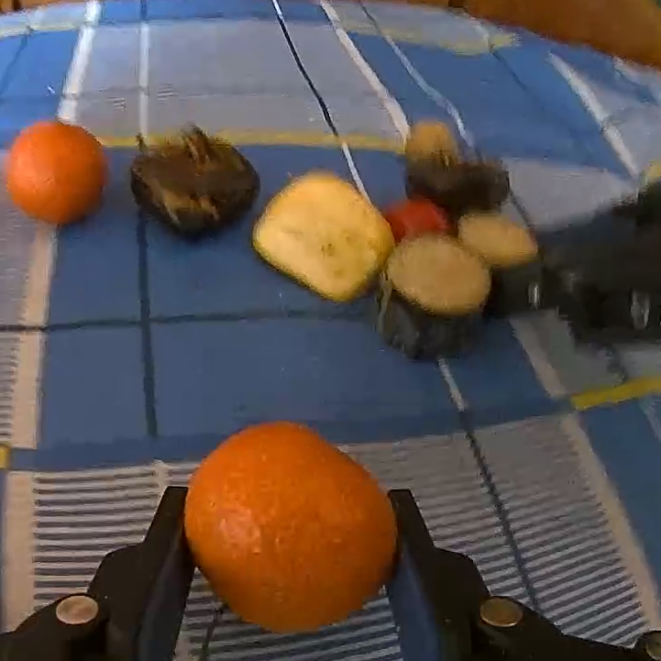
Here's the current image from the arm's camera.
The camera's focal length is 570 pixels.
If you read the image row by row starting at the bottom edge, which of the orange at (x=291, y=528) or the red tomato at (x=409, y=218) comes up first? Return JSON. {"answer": "the orange"}
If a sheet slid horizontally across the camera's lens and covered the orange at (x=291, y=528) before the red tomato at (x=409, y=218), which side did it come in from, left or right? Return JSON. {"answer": "left"}
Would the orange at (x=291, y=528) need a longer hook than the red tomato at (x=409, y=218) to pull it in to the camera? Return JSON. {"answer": "no"}
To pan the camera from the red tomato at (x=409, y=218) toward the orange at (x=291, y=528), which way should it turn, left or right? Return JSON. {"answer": "left"}
